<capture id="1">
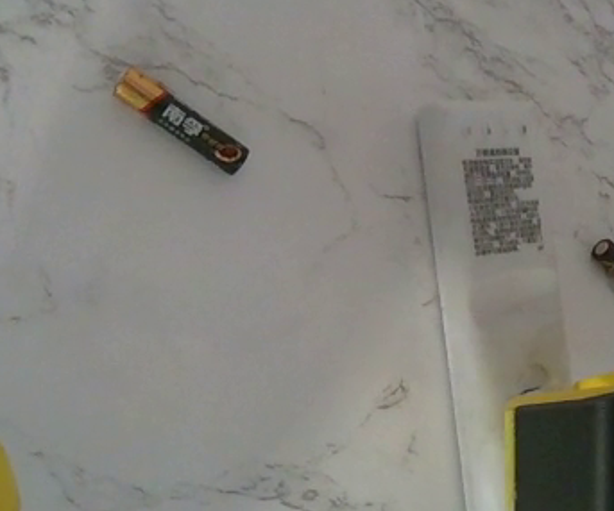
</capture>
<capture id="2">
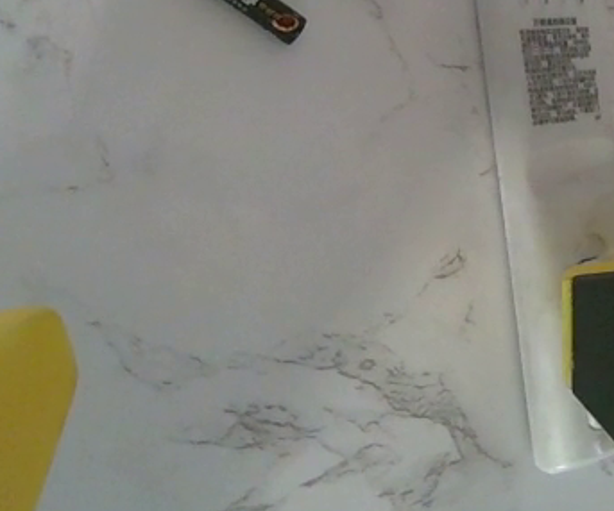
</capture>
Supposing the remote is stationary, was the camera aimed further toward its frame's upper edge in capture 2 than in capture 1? No.
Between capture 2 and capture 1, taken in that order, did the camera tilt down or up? Up.
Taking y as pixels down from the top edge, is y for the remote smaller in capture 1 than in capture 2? No.
